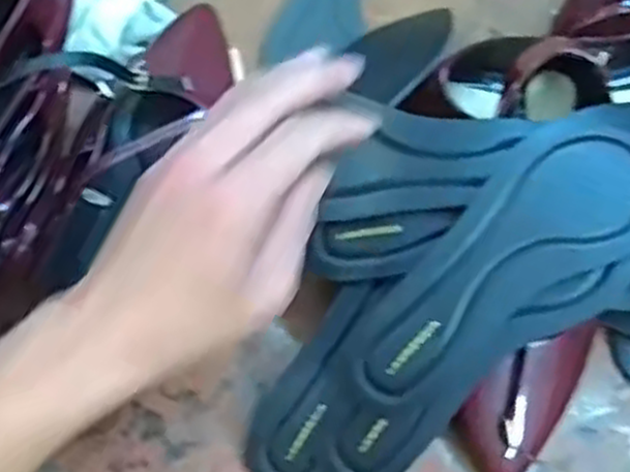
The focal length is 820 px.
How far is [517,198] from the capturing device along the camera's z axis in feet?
1.529

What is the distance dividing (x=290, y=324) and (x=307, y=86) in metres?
0.206

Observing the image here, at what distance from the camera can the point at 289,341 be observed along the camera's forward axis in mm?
520

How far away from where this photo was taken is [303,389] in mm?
494

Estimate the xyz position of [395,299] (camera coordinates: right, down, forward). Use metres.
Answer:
(0.045, 0.035, 0.470)

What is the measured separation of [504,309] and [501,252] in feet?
0.101

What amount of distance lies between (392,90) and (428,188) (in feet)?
0.340

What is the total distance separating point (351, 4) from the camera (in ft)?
2.106

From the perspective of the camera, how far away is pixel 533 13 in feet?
2.171

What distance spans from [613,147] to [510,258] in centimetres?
9.0

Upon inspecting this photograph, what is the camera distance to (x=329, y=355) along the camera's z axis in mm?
493

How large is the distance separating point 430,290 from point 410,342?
0.100ft

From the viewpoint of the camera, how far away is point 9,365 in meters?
0.325

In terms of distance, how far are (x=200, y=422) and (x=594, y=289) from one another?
0.802 ft

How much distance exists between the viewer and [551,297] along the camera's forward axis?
1.524ft

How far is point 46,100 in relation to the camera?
0.481m

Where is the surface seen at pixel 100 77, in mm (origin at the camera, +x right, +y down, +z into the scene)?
(-150, -111, 558)

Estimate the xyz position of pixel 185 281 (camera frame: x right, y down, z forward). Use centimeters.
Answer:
(-5.2, 1.8, 32.8)
